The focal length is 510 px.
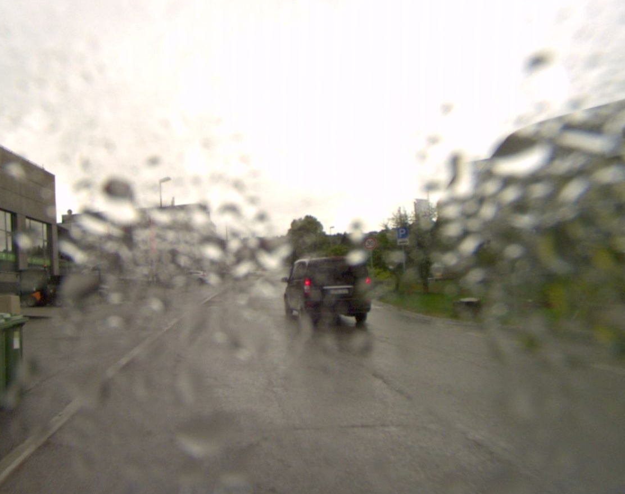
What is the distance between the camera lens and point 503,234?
114ft

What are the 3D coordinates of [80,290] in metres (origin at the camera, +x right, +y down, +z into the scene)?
(-11.68, 2.18, 23.71)

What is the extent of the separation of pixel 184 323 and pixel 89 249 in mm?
30709

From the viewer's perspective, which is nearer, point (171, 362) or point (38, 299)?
point (171, 362)

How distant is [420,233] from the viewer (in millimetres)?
26015

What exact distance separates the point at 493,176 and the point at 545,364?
2871cm

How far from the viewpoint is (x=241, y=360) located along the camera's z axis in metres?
9.22

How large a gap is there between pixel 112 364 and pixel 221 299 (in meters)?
18.8

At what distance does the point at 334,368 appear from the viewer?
28.1 feet

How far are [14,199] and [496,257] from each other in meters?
27.7

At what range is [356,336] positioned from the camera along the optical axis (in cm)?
1239

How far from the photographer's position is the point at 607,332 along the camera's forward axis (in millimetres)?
13199

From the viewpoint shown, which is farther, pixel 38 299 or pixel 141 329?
pixel 38 299

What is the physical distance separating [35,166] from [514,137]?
28.0 meters

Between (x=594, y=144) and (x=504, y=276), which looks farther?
(x=504, y=276)

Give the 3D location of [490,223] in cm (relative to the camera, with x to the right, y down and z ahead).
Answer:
(1136, -141, 3811)

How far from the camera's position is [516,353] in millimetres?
10187

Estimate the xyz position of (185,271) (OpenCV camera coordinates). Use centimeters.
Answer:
(-1714, 320, 6574)

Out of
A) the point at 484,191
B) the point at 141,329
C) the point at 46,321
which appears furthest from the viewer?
the point at 484,191

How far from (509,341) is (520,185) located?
20.3 metres

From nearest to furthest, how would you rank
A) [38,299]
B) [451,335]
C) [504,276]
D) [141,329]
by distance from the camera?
1. [451,335]
2. [141,329]
3. [38,299]
4. [504,276]

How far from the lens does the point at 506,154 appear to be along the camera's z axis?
3258 cm

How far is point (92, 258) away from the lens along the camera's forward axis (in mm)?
42576
